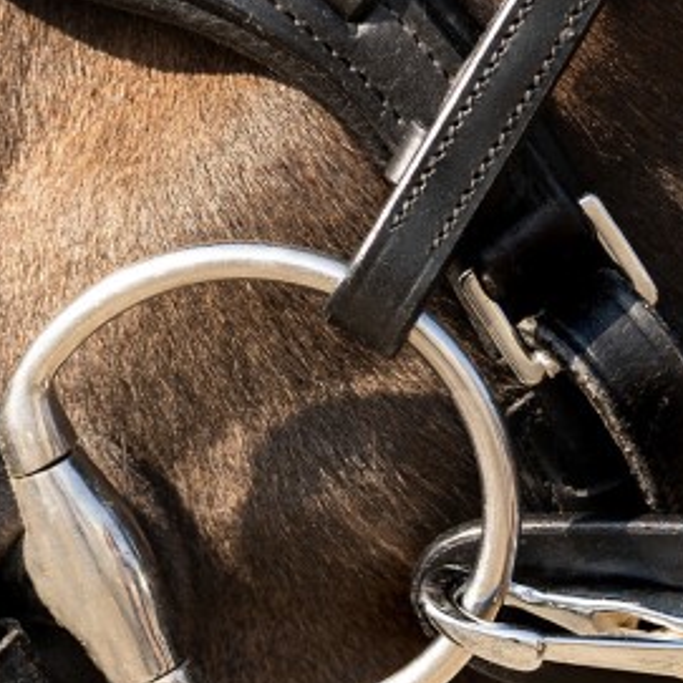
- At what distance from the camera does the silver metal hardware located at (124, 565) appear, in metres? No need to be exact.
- 0.47 m.
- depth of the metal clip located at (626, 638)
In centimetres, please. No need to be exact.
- 47 cm.
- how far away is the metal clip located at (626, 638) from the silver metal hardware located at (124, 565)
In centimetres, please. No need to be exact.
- 8 cm.
